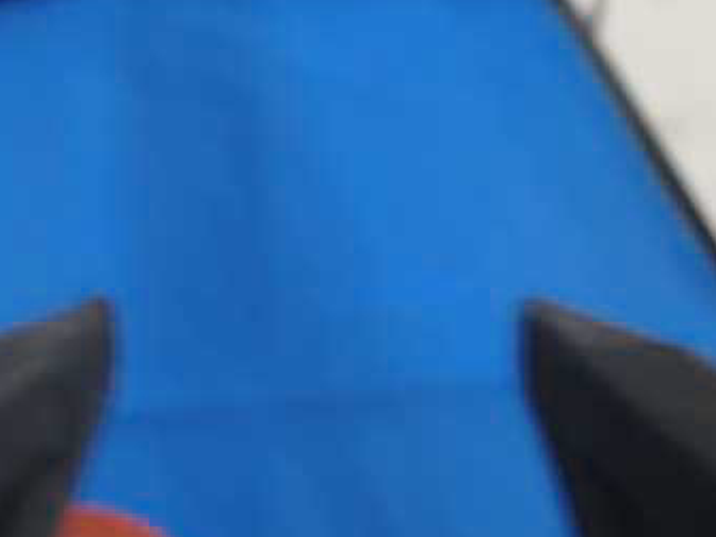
Point (282,459) lies at roughly 45.2 centimetres from the camera.
Point (126,337) lies at roughly 48.4 centimetres from the camera.
In the real scene, point (282,459) and point (616,361) are separated by 32.6 centimetres, point to point.
The actual distance between point (361,333) and point (284,111) is close to 13.6 centimetres.
The range from the camera to point (540,395) is 16.1 centimetres.
